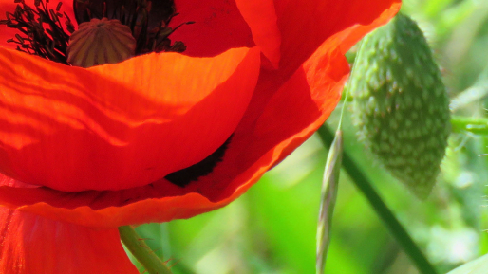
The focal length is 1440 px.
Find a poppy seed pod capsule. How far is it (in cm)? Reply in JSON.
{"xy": [401, 104], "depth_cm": 19.3}
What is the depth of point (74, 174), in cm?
15.9
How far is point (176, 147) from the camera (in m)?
0.16
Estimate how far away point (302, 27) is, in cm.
16.8
